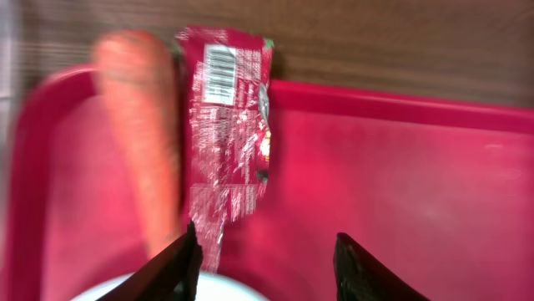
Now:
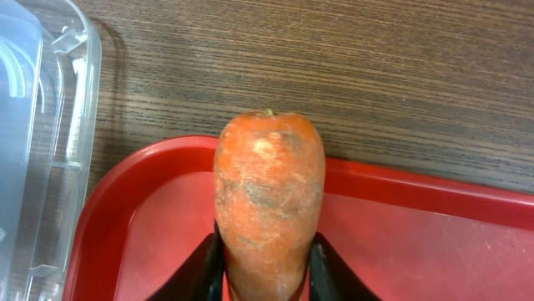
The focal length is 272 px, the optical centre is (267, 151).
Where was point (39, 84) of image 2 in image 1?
out of view
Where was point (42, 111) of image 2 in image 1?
out of view
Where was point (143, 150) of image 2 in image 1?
[54, 76]
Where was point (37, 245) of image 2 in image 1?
out of view
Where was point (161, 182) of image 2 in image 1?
[75, 105]
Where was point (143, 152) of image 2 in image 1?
[54, 78]
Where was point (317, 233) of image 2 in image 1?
on the gripper
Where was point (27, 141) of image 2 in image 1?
out of view
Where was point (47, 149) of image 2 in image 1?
out of view
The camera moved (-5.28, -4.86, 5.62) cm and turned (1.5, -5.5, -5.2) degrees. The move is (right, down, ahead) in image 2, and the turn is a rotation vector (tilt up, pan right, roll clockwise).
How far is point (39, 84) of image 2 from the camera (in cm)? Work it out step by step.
In image 1: out of view, so can't triangulate
Depth by eye ~ 12.2 cm
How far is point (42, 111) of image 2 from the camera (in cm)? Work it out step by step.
In image 1: out of view, so can't triangulate
Depth by eye ~ 12.2 cm
